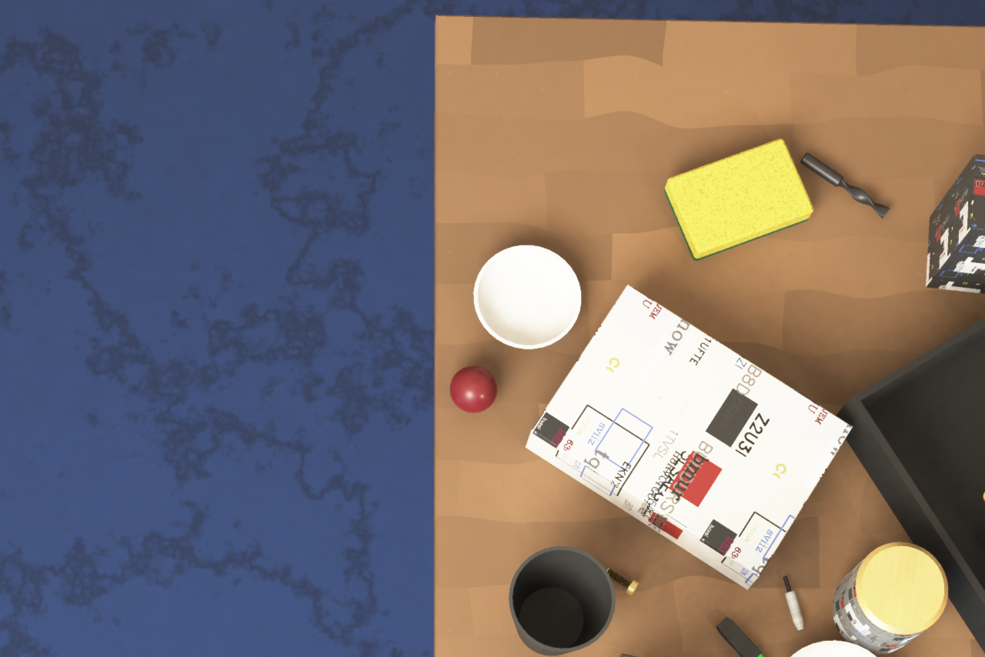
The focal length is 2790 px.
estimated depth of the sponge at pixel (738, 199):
2.36 metres
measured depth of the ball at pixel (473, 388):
2.29 metres
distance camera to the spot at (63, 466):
3.16 metres
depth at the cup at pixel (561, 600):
2.28 metres
